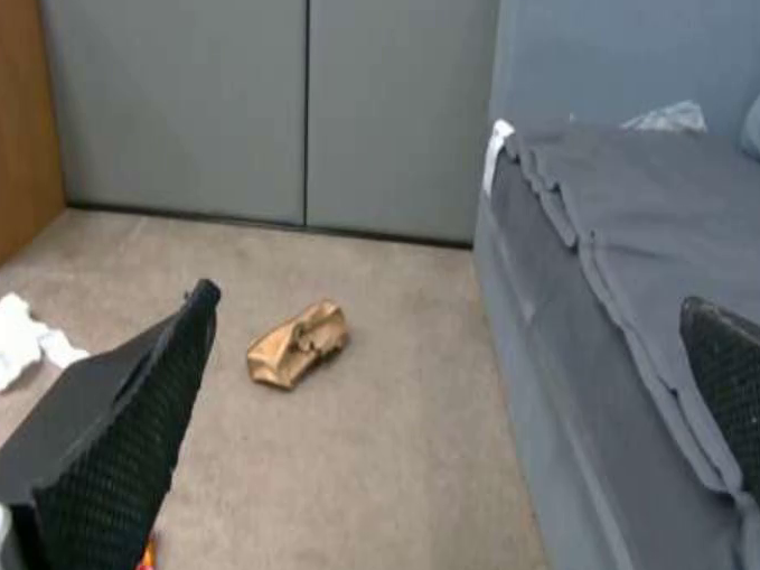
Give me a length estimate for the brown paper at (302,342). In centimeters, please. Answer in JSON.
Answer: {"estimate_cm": 17.7}
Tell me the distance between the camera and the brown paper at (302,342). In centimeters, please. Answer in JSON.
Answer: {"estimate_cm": 87.0}
